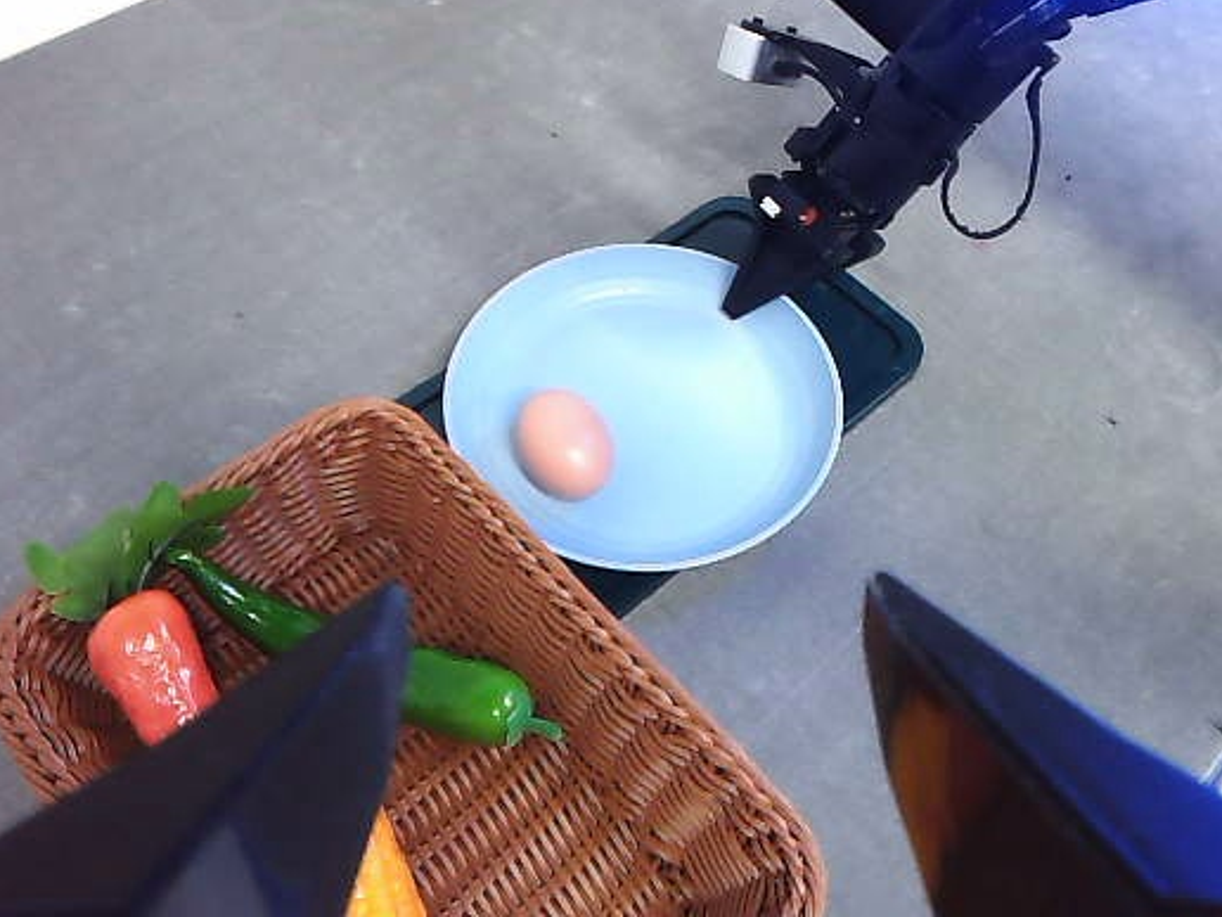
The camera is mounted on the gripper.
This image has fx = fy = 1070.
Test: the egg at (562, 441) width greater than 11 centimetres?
no
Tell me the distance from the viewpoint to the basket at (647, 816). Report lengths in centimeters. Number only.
43.8
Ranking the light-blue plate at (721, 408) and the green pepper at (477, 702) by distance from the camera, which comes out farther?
light-blue plate
